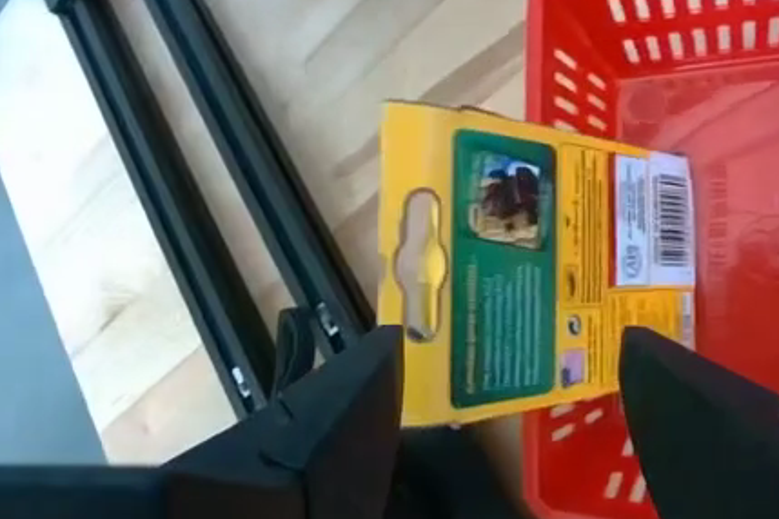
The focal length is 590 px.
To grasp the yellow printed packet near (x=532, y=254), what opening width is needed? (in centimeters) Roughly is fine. Close to 7 cm.
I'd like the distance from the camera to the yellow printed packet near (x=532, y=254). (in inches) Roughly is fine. 6 in.
